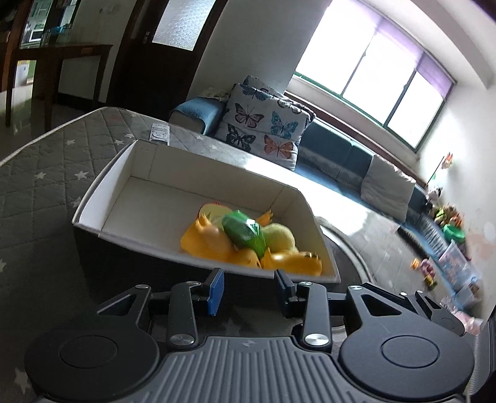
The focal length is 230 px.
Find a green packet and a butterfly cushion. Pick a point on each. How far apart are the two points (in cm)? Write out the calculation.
Green packet: at (243, 230), depth ≈ 23.5 cm
Butterfly cushion: at (259, 123), depth ≈ 152.7 cm
Gap across the image ≈ 67.5 cm
Depth gap = 152.7 − 23.5 = 129.2 cm
Distance = √(gap across the image² + depth gap²) = √(67.5² + 129.2²) = 145.8 cm
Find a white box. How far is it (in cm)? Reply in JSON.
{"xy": [145, 199], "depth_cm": 30.5}
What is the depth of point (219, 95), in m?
1.567
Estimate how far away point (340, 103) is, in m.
2.210
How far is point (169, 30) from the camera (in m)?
1.640
